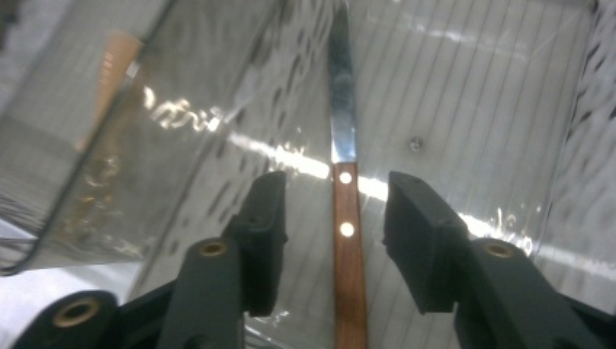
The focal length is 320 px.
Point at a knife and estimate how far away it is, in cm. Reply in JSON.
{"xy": [349, 287], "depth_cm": 16.1}
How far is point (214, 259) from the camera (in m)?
0.067
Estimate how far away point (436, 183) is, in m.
0.175
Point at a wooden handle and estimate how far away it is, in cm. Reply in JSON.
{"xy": [352, 323], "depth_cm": 15.7}
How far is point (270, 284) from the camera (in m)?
0.078
